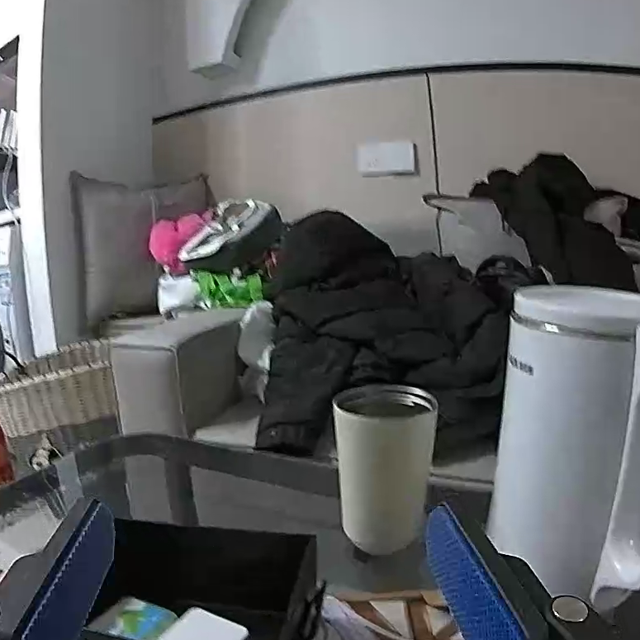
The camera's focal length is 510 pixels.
Which direction, left or right as seen by the camera, moves the kettle horizontally farther from the cup?
right
To push the cup toward the green-white pack, which side of the cup does my hand go on, left or right, from the camera's view?
right
Swinging the camera left or right would put the green-white pack closer to the centre of view. Which is it?
left
